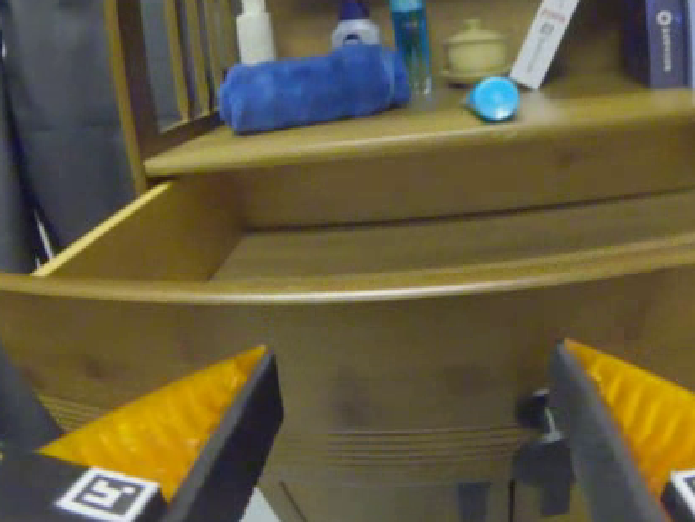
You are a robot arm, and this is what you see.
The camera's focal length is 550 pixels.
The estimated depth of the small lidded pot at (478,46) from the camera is 53.6 centimeters.
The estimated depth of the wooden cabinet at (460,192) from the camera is 48.7 centimeters.
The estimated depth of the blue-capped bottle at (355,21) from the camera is 59.3 centimeters.
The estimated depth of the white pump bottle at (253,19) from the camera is 57.1 centimeters.
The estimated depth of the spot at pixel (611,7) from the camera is 56.2 centimeters.
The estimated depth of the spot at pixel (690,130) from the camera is 42.1 centimeters.
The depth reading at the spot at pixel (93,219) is 77.3 centimeters.
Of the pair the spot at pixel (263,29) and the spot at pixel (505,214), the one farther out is the spot at pixel (263,29).
